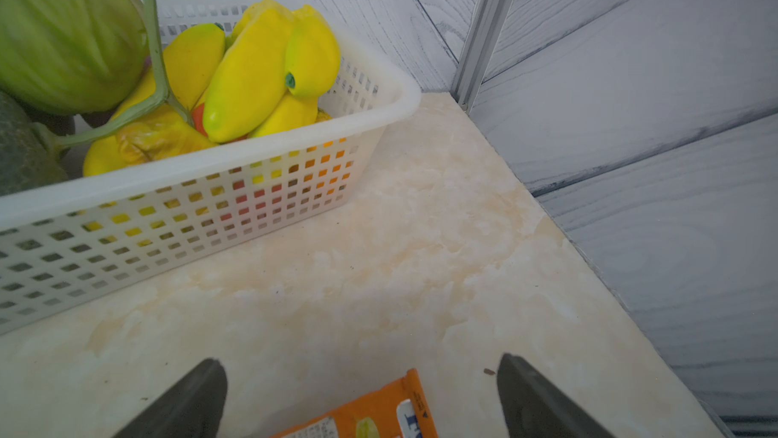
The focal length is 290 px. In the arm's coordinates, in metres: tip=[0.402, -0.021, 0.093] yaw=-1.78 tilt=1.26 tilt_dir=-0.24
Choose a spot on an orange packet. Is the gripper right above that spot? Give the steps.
Orange packet: pixel (371, 414)
Spot straight below the gripper: (352, 404)
Offset right in the picture ≈ 0.009 m
Offset up in the picture ≈ -0.003 m
Picture right, in the arm's axes = (cos(yaw), sin(yaw)) = (cos(-1.78), sin(-1.78)) = (-0.208, -0.978)
Picture up, in the arm's axes = (-sin(yaw), cos(yaw)) = (0.978, -0.208)
Move = offset right × picture right + offset up × picture up = 0.009 × (-0.208, -0.978) + (-0.003) × (0.978, -0.208) = (-0.005, -0.008) m
New position = tip + move = (0.402, -0.021) + (-0.005, -0.008) = (0.397, -0.029) m
Length of the move = √((-0.005)² + (-0.008)²) = 0.009 m
Lined up (within 0.02 m)? 0.009 < 0.02, so yes
